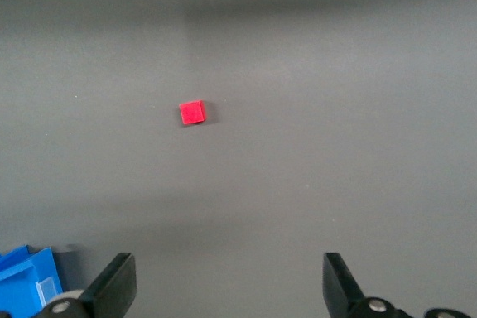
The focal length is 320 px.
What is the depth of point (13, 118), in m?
0.586
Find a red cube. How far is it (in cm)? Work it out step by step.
Position in the image: (193, 110)
Edge pixels: (182, 115), (204, 110)
Size in the image = sqrt((204 - 182)**2 + (115 - 110)**2) = 23 px
Actual size ~ 4.1 cm
Depth = focal length * actual size / size in the image = 320 * 4.1 / 23 = 57.0 cm
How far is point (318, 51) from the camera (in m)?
0.568
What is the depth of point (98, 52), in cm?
56.7
